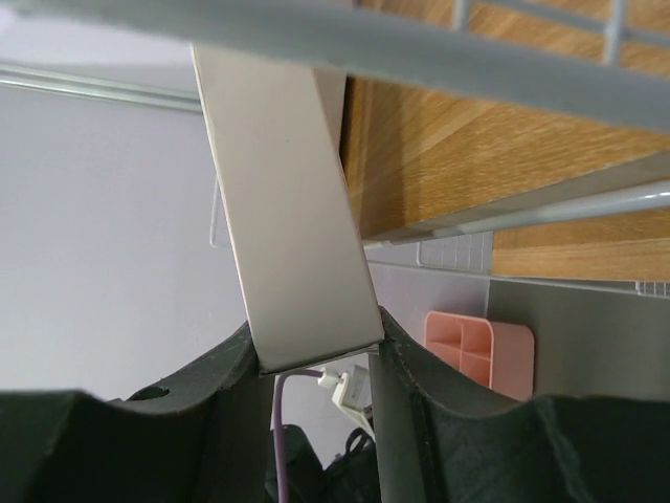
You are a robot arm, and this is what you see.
1. How far into the scene is the spot at column 402, row 465, counting from the camera?
approx. 3.2 inches
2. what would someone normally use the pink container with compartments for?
it's normally used for keeping small items sorted and tidy.
3. How far is the spot at column 175, row 147 from me, looking through this camera?
approx. 28.4 inches
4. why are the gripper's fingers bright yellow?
they aren't yellow, the gripper's fingers are black.
5. Please tell me the depth of the spot at column 327, row 134 as seen from the camera.
approx. 4.4 inches
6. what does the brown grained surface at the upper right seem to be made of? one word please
wood
7. At what distance from the camera does the box at pixel column 288, row 220 appear?
approx. 4.2 inches
